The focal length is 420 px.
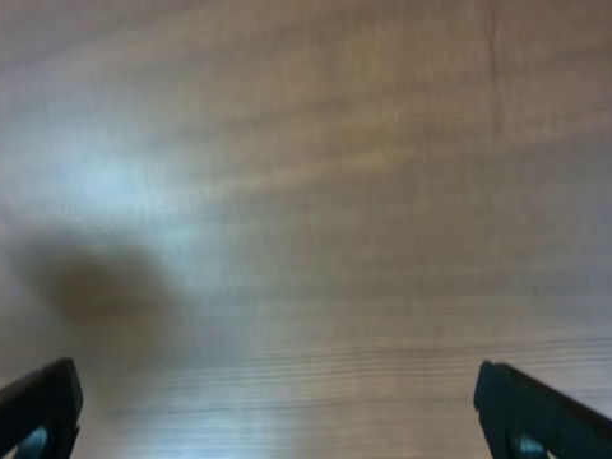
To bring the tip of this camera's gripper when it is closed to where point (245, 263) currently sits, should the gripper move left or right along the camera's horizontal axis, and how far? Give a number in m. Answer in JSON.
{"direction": "left", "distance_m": 0.041}

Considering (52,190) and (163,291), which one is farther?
(52,190)

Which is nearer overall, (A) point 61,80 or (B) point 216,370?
(B) point 216,370

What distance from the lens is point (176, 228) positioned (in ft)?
1.054

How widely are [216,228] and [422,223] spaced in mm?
151

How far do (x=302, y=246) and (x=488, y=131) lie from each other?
146 millimetres

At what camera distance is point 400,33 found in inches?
11.25

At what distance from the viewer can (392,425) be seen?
0.286 meters

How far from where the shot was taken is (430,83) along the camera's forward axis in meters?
0.282

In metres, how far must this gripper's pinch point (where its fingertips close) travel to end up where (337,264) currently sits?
0.202

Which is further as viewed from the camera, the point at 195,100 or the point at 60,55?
the point at 60,55

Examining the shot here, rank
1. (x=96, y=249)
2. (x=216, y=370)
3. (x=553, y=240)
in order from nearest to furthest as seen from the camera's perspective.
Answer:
(x=553, y=240), (x=216, y=370), (x=96, y=249)

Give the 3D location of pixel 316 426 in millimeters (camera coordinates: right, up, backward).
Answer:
(7, -142, -297)

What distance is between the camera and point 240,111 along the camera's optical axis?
0.310 meters

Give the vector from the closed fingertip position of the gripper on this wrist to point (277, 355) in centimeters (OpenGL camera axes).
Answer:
(-1.7, -5.8, -20.9)

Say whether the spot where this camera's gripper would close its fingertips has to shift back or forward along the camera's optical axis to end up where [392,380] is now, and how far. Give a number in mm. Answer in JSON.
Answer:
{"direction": "forward", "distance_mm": 192}

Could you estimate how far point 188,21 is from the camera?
32.0cm

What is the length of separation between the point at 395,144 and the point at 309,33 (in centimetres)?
10.4

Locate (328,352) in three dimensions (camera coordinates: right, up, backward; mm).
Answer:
(16, -88, -296)

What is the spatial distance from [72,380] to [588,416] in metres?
0.100

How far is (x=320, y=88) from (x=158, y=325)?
221mm

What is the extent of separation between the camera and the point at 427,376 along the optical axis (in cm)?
28.1

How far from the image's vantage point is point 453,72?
27.8 cm

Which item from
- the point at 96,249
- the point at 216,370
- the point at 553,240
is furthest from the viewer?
the point at 96,249

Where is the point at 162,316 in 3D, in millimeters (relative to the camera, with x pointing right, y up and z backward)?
(-114, -69, -324)

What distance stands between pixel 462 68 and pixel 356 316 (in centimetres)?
18.2

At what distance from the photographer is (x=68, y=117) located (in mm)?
344
